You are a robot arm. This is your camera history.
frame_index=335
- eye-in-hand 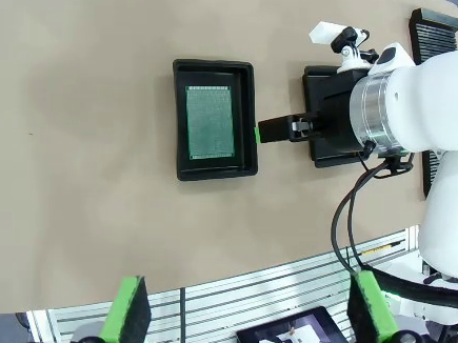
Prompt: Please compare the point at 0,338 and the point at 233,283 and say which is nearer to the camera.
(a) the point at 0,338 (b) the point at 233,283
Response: b

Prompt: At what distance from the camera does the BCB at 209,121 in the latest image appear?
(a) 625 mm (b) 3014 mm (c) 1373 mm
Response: a

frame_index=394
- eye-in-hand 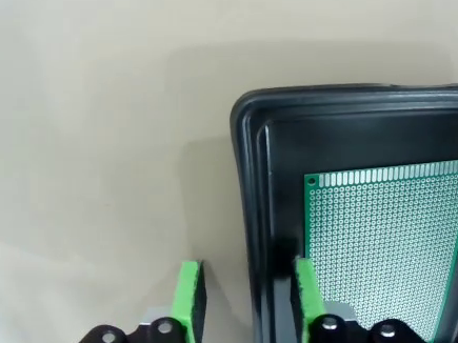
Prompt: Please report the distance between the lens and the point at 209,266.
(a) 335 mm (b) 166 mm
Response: b

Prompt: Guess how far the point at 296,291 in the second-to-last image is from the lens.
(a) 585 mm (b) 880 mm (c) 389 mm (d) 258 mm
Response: b

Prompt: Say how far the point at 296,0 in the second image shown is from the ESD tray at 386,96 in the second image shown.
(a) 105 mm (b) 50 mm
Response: b

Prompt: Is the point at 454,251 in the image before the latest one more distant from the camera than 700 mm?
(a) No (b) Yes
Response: a

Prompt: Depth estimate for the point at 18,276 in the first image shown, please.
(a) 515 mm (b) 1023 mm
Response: a

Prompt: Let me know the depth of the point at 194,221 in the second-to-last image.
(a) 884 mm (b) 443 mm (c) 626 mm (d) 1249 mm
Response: c

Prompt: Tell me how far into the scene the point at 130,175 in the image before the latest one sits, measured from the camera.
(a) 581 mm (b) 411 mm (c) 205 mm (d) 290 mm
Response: a

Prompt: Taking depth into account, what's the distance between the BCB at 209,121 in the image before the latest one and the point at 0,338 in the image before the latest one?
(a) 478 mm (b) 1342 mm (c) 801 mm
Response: b

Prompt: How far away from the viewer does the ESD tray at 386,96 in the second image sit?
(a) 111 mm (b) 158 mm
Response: a

